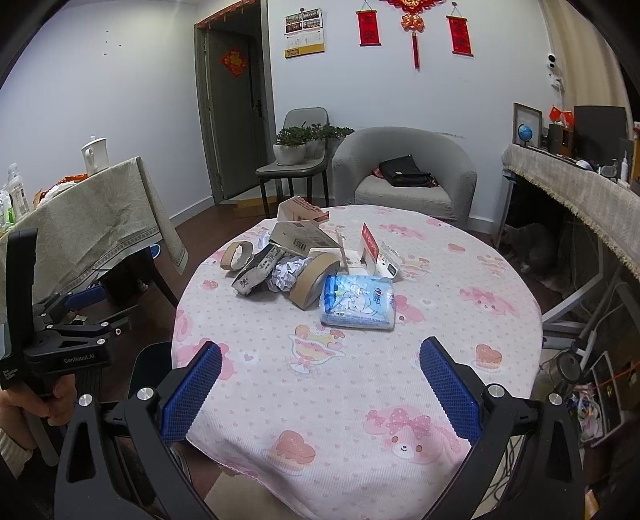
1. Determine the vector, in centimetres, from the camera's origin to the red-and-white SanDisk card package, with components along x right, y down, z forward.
(6.2, -2.3, 29.4)
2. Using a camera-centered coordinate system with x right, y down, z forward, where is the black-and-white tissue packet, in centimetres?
(-6.8, 0.3, 26.2)
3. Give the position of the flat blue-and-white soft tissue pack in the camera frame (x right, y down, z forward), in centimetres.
(3.9, 3.2, 24.0)
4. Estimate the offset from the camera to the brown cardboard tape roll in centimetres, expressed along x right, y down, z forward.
(-0.9, 1.3, 25.6)
